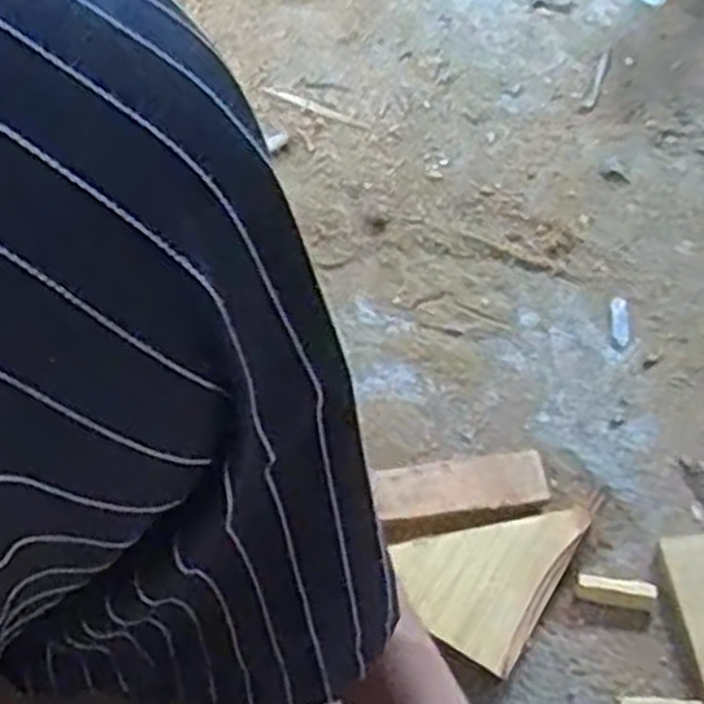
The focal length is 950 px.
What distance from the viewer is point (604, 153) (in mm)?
720

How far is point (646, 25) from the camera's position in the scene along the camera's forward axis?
0.81m

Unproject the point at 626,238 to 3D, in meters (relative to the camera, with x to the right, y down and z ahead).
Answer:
(0.195, -0.081, 0.676)

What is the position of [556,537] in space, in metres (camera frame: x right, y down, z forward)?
(0.115, 0.104, 0.544)

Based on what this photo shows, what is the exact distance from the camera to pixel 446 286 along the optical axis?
0.65 metres

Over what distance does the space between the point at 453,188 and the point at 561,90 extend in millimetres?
142

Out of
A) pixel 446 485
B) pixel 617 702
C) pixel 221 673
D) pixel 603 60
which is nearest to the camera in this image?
pixel 221 673

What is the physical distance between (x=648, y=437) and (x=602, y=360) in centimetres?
6.0

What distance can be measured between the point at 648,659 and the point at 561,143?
1.265 feet

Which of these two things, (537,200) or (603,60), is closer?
(537,200)

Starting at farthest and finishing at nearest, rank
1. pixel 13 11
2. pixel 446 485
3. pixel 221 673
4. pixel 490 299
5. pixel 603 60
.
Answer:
pixel 603 60 → pixel 490 299 → pixel 446 485 → pixel 221 673 → pixel 13 11

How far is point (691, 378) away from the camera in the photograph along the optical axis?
61.3 cm

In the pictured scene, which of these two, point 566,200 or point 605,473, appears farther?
point 566,200

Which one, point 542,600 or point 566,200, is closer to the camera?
point 542,600

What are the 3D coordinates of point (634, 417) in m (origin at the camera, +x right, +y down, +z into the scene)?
(0.176, 0.040, 0.596)

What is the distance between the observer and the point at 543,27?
0.80 m

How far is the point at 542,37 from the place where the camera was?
796 millimetres

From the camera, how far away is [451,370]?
2.028ft

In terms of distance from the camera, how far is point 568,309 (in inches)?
25.21

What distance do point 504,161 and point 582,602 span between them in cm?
33.8

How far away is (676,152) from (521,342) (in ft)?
0.73

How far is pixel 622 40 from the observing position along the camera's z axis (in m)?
0.79

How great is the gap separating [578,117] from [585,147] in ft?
0.10
